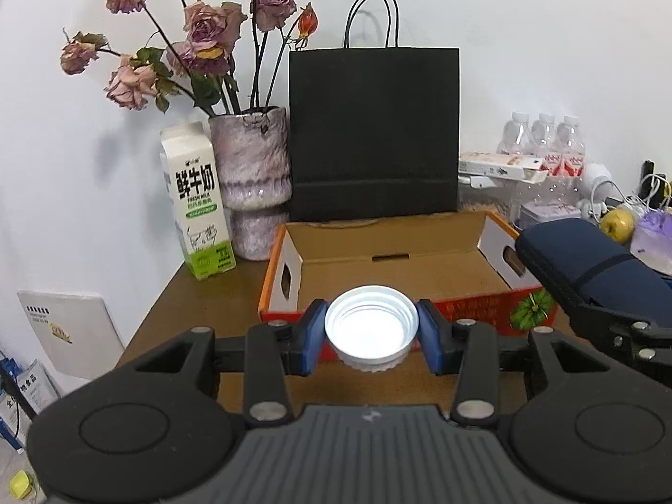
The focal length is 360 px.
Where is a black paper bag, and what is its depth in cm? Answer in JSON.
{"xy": [373, 139], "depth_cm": 51.7}
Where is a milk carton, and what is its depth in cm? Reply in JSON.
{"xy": [188, 162], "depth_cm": 45.4}
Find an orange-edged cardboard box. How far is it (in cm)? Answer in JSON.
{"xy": [457, 261], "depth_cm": 55.1}
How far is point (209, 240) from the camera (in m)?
0.51
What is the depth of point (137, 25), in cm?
49.6
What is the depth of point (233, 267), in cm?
54.5
